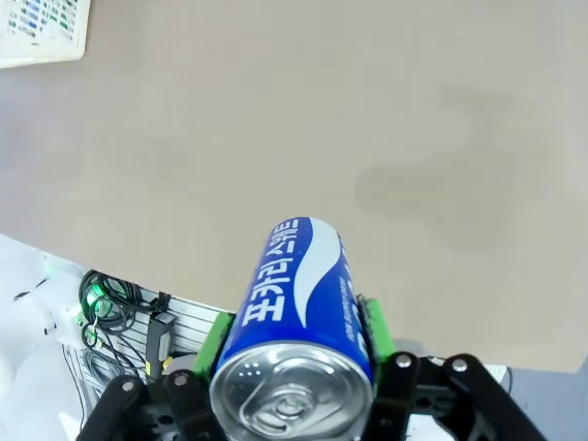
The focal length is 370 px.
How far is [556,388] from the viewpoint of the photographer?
1.11 meters

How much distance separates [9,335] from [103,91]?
0.50 metres

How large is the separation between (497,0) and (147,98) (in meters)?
0.44

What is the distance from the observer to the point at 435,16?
33.1 centimetres

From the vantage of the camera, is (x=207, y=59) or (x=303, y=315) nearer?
(x=303, y=315)

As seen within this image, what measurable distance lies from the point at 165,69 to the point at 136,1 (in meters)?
0.11

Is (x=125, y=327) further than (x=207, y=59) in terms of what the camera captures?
Yes

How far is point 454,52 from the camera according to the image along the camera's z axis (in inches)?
13.33

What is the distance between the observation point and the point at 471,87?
34.5cm

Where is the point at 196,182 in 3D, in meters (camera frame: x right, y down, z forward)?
(-0.124, -0.049, 0.461)

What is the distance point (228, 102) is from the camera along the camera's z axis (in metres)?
0.42

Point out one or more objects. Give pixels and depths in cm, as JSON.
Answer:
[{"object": "bare tan table", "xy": [315, 104], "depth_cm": 39.5}]

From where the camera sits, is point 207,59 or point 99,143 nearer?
point 207,59

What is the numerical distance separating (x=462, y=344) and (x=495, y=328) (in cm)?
4.8

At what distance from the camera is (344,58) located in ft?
1.22

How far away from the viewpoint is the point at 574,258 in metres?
0.36

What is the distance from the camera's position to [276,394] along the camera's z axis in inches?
4.28

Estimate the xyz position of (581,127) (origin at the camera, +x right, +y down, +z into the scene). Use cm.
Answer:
(32.2, -10.6, 31.9)
